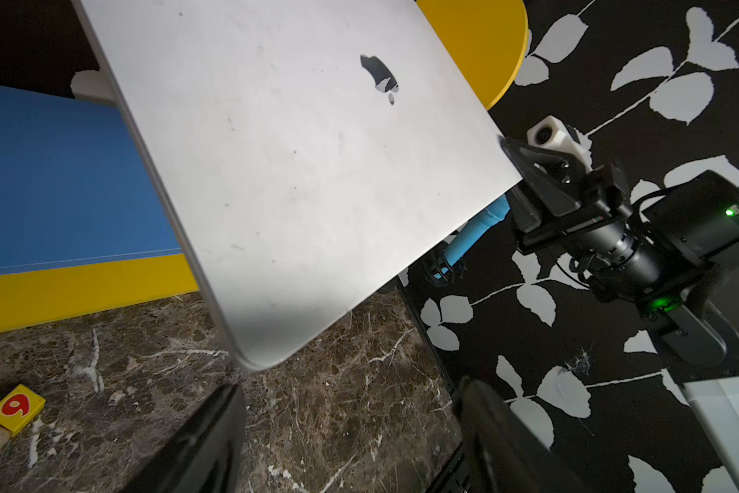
how far ahead along the gripper direction is the lettered block near (x=20, y=406)
Tell me briefly.
Roughly 0.131 m.

What about the dark apple logo, within 0.28 m of the jaw tips?
yes

What vertical offset, in the gripper frame, lies between the lettered block near (x=20, y=406) and the gripper's approach axis? Tell me briefly.
Around 0.201 m down, I think.

